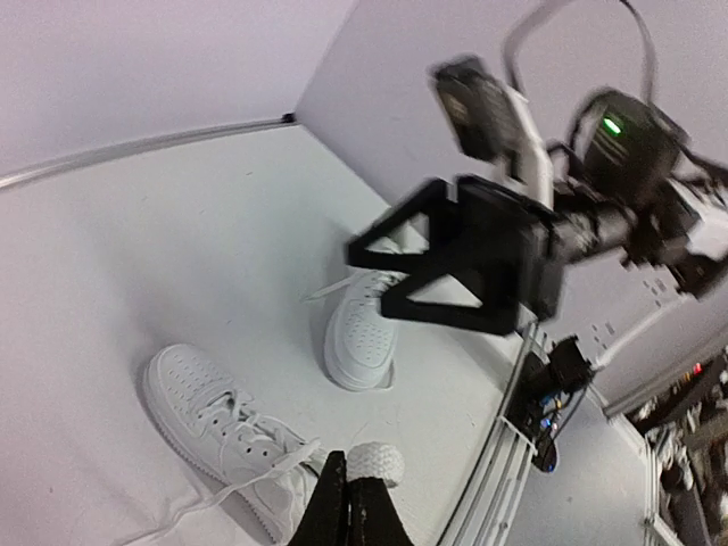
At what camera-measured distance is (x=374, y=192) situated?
0.837 m

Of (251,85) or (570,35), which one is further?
(251,85)

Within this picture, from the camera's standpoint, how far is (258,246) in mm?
558

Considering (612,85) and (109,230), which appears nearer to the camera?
(109,230)

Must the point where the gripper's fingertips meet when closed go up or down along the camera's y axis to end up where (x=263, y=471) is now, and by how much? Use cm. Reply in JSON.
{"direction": "down", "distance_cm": 10.9}

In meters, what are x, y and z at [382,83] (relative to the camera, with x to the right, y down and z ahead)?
(0.062, -0.397, 0.781)

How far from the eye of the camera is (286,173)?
28.15 inches

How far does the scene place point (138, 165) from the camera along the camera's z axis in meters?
0.531

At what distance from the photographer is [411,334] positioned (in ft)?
1.974

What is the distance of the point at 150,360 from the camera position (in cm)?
36.7

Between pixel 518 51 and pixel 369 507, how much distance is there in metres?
0.774

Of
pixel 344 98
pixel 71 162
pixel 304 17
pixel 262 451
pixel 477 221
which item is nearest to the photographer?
pixel 477 221

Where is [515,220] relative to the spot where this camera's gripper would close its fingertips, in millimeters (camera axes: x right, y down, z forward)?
(78, -74, 81)

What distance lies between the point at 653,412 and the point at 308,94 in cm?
139.5

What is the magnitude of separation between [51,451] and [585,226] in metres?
0.464

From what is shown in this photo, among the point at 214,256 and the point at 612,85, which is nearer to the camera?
the point at 214,256

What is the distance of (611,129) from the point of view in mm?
188

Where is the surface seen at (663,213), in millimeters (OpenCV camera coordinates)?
(228, -39, 221)

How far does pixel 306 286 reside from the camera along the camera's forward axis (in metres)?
0.555

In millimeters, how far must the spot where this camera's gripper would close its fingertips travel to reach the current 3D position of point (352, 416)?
381

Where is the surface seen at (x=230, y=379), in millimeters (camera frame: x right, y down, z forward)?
(-118, 108, 345)

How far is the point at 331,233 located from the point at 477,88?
51.0cm

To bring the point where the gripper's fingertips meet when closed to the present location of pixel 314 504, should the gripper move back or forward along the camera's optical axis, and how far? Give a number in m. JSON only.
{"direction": "back", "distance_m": 0.026}

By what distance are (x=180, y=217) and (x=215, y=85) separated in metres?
0.297

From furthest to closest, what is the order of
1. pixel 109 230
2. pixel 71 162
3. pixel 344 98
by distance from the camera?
pixel 344 98 → pixel 71 162 → pixel 109 230

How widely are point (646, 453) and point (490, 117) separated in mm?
1053

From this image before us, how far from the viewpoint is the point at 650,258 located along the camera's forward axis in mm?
233
